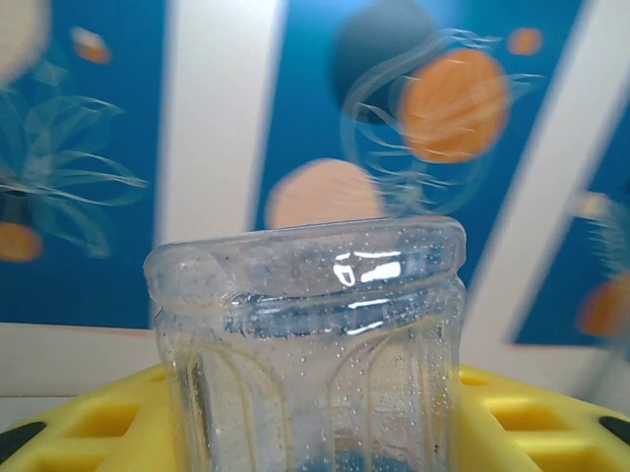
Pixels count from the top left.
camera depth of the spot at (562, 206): 26 inches
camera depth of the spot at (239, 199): 21 inches
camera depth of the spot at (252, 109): 20 inches
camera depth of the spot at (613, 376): 33 inches
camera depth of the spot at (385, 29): 19 inches
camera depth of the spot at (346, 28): 19 inches
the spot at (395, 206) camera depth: 24 inches
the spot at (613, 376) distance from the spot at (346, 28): 35 inches
